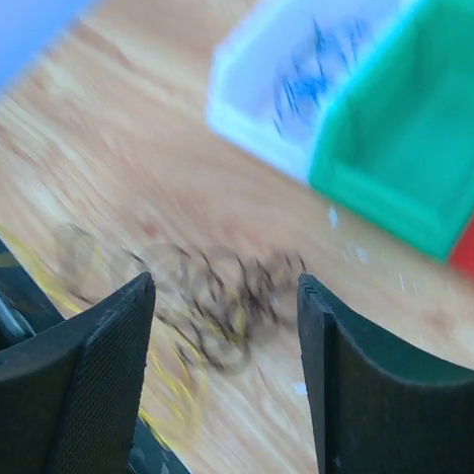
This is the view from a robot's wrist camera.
Q1. In the frame, is the white plastic bin at pixel <294, 49> left or right of the gripper jaws?
A1. Right.

Q2. Should the robot shift its gripper right or left to close the space between the gripper and the green plastic bin at pixel <431, 114>?
A2. Right.

